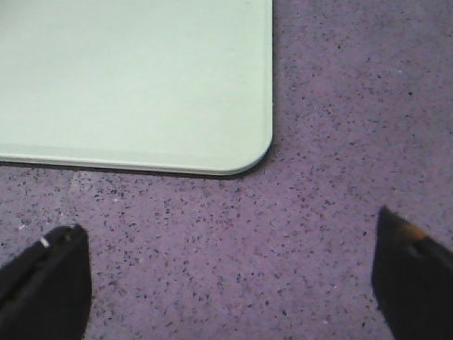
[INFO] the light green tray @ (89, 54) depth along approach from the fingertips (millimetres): 271
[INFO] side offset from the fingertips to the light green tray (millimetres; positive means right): -111
